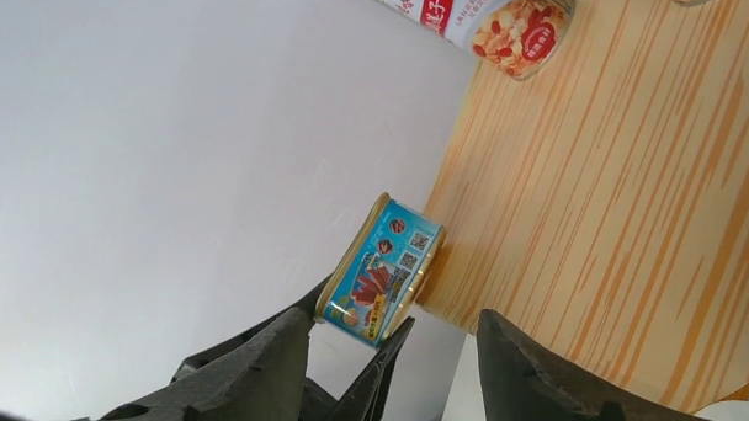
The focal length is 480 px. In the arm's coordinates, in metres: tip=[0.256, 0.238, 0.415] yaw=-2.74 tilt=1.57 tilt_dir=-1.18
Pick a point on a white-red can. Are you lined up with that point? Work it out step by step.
White-red can: at (508, 16)
Where the gripper would land if lowered vertically: (601, 376)
Error right in the image ≈ 0.026 m, after correcting for the viewing angle (in raw pixels, the point is left of the landing spot)
Error up in the image ≈ 0.231 m
Image right, in the arm's axes = (cos(yaw), sin(yaw)) = (cos(-2.74), sin(-2.74)) = (-0.920, -0.391)
Image up, in the arm's axes = (-sin(yaw), cos(yaw)) = (0.391, -0.920)
Move = error right × image right + error up × image up = 0.026 × (-0.920, -0.391) + 0.231 × (0.391, -0.920) = (0.066, -0.223) m
New position = tip + move = (0.256, 0.238) + (0.066, -0.223) = (0.322, 0.015) m
Distance to move = √(0.066² + (-0.223)²) = 0.233 m
Lined up (within 0.02 m)? 0.233 ≥ 0.02, so no
